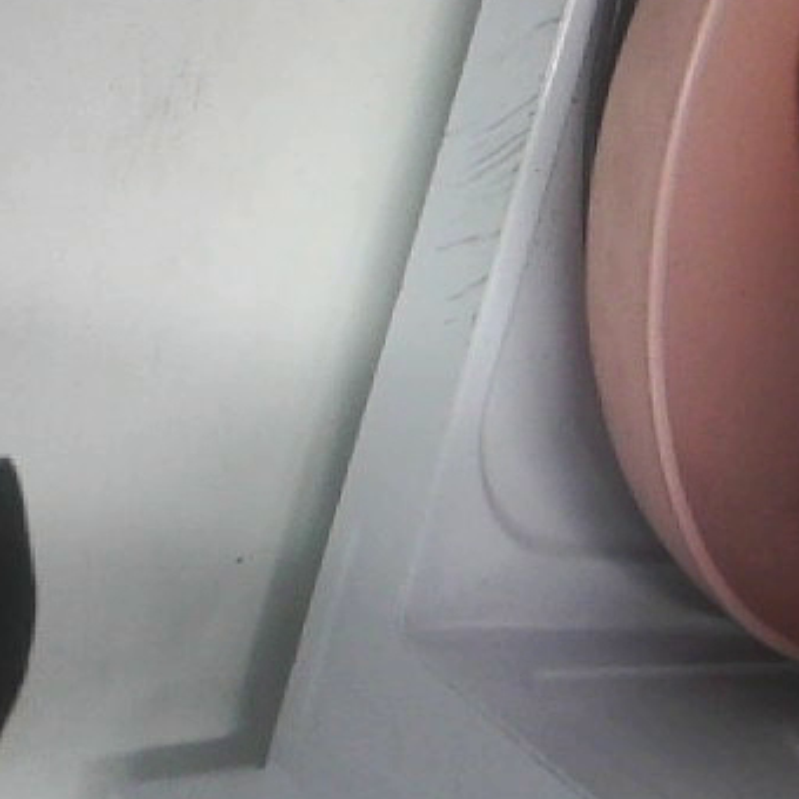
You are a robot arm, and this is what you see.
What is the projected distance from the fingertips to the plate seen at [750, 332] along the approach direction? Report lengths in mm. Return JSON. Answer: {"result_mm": 128}
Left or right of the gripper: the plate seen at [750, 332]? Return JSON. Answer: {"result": "right"}
